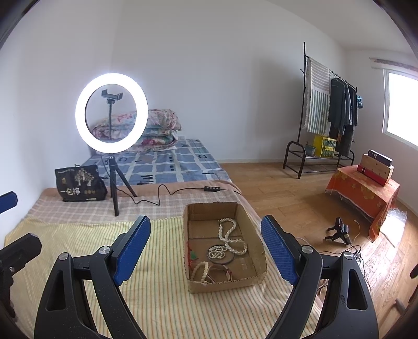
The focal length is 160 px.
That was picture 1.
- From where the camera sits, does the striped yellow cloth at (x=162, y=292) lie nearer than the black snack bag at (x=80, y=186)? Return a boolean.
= True
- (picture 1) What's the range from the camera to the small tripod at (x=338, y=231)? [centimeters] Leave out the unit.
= 71.5
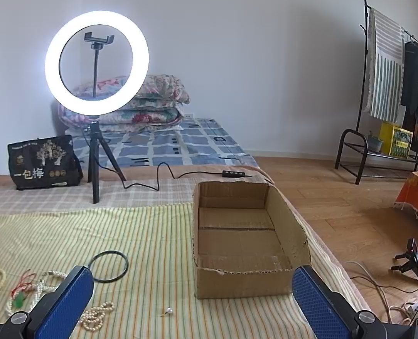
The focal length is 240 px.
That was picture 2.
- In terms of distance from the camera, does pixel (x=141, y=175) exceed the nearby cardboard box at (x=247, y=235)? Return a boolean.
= True
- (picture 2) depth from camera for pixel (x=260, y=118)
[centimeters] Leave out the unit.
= 188.9
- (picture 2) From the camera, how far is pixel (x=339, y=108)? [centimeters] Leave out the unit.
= 192.3
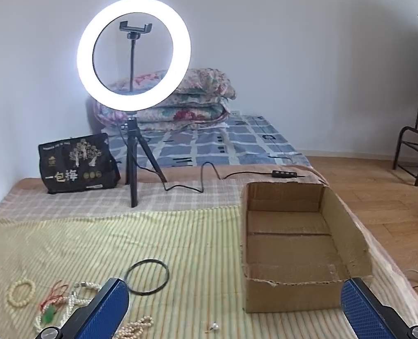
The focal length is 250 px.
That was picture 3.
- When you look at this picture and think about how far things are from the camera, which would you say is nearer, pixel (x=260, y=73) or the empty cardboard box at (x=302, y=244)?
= empty cardboard box at (x=302, y=244)
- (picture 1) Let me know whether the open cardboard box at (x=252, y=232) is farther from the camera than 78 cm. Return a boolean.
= False
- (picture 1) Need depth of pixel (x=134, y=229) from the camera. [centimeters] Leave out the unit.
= 9.3
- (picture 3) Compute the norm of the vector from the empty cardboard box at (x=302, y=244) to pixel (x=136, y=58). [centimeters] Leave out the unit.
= 170.9
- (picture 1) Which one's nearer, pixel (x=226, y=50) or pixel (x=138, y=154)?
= pixel (x=138, y=154)
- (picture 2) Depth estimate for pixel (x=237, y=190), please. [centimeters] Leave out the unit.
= 51.6
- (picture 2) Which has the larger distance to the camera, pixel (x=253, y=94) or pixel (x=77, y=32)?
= pixel (x=253, y=94)
